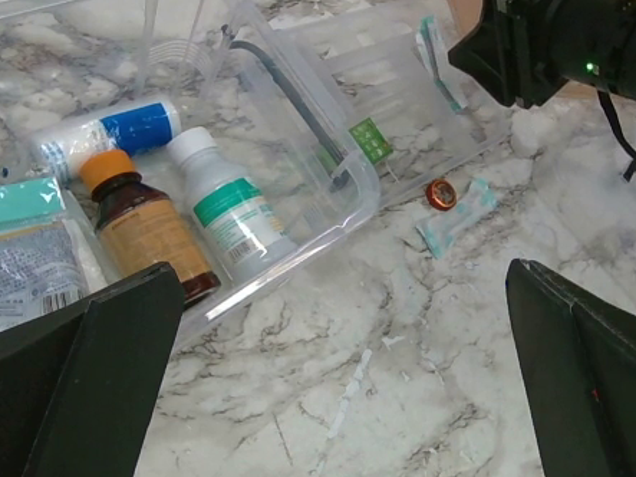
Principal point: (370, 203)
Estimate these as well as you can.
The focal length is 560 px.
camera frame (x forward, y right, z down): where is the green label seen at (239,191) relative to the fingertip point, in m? (0.184, -0.070, -0.025)
